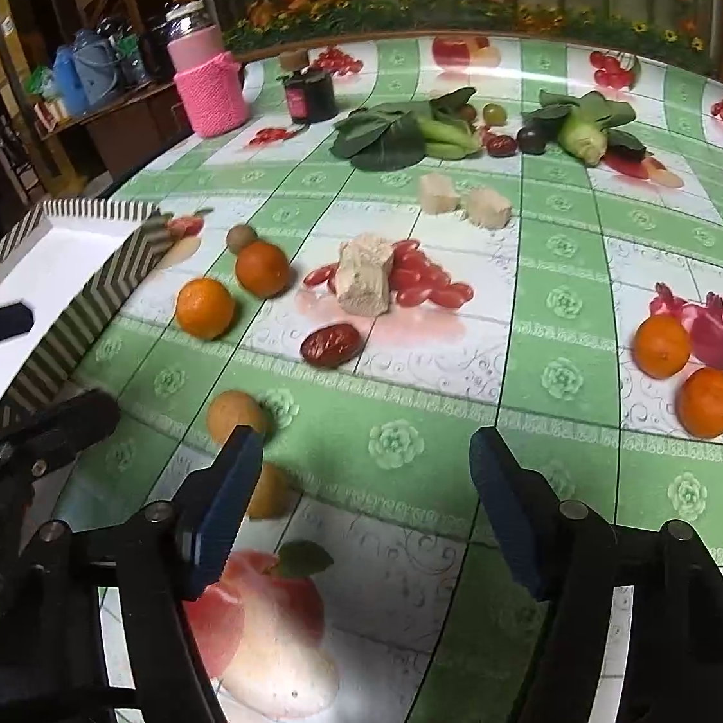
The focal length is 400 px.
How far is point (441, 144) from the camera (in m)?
0.30
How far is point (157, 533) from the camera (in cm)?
6.3
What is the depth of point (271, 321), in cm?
21.2
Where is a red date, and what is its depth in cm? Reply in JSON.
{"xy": [335, 344], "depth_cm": 18.0}
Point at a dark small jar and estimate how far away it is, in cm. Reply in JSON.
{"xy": [306, 86], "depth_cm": 37.3}
